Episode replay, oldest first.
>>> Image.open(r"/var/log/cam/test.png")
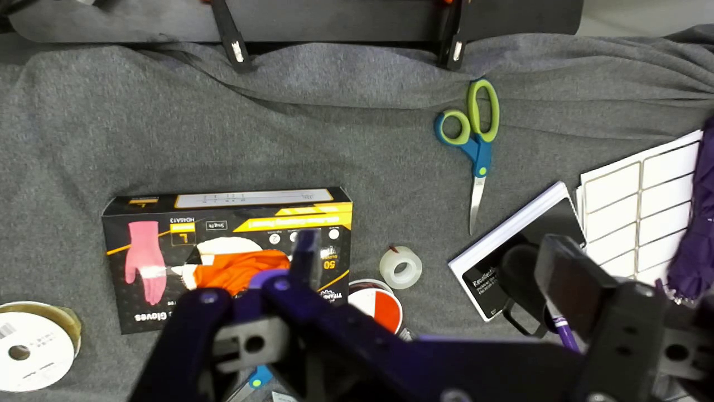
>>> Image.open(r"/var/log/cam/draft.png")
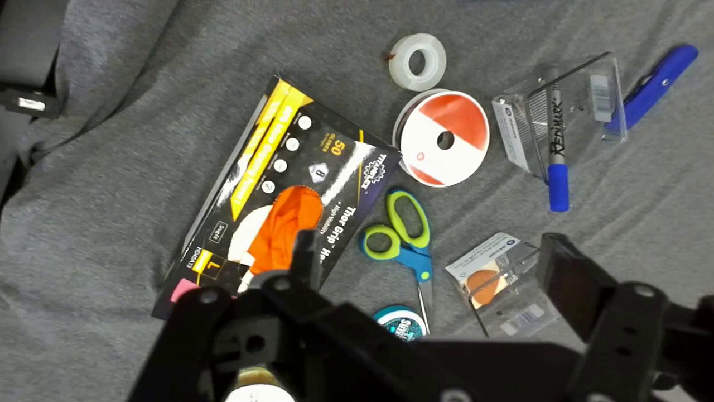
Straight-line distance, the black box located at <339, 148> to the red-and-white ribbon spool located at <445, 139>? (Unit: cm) approximately 13.7 cm
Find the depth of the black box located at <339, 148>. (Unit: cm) approximately 37.1 cm
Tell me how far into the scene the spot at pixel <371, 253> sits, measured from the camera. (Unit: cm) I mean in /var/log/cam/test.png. approximately 54.6 cm
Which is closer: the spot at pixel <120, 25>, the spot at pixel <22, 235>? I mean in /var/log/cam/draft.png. the spot at pixel <120, 25>
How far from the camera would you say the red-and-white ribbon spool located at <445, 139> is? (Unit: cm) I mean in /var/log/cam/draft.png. approximately 44.7 cm
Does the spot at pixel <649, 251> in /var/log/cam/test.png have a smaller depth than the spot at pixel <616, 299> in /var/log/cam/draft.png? nope
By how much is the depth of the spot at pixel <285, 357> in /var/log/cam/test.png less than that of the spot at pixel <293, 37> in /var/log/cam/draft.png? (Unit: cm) 27.0 cm
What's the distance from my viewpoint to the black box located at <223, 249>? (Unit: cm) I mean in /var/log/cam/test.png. approximately 41.6 cm
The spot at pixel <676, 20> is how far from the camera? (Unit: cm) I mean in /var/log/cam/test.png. approximately 55.6 cm
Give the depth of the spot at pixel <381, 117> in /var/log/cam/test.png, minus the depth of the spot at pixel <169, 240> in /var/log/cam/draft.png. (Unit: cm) 7.3 cm
